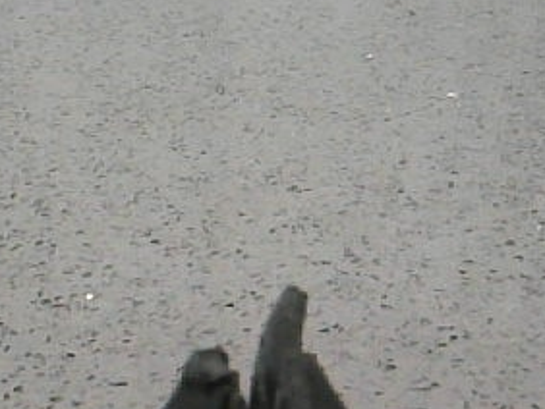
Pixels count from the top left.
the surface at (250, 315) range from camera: 24.0 cm
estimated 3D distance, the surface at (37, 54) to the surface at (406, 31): 16.2 cm
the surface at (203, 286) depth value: 25.1 cm
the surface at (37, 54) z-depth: 39.8 cm
